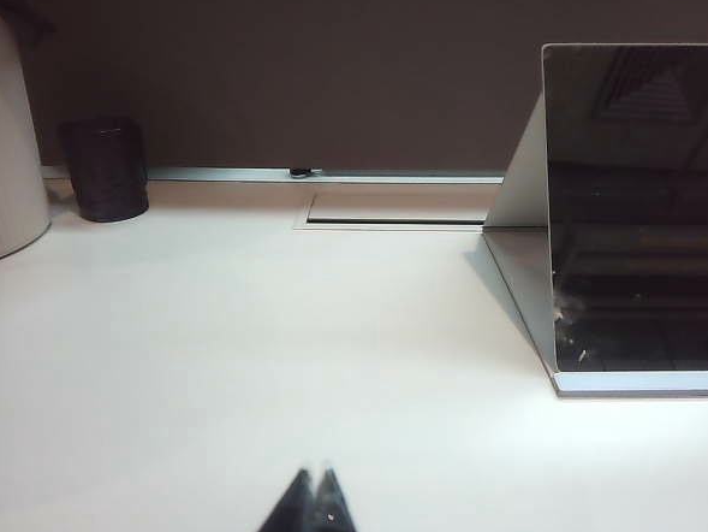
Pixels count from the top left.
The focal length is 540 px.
Between the dark cup at (105, 169) and the surface at (565, 130), the one closer to the camera is the surface at (565, 130).
From the viewpoint, the surface at (241, 424) is farther than the surface at (547, 483) by approximately 4 cm.
The depth of the surface at (543, 337) is 40 cm.
The surface at (278, 308) and the surface at (143, 520) differ in depth, and the closer of them is the surface at (143, 520).
